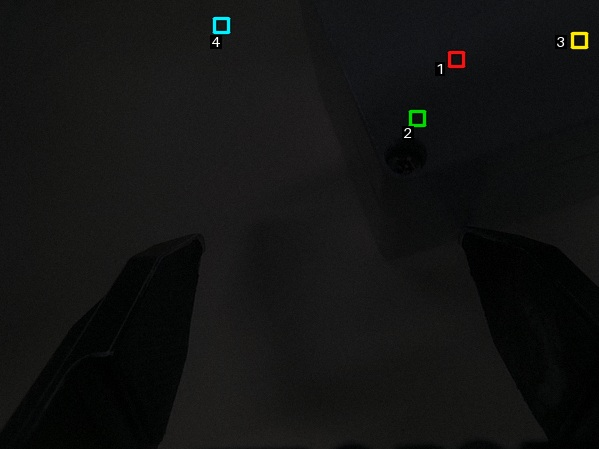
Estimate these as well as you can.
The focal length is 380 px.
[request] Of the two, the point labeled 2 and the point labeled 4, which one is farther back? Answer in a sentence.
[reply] The point labeled 4 is further.
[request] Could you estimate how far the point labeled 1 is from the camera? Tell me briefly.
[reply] Somewhere near 74 mm.
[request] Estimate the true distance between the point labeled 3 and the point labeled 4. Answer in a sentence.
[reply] My estimate is 149 mm.
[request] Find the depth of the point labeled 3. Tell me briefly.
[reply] Estimated at 71 mm.
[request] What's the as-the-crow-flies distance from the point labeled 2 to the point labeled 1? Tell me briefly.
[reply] About 17 mm, straight-line.
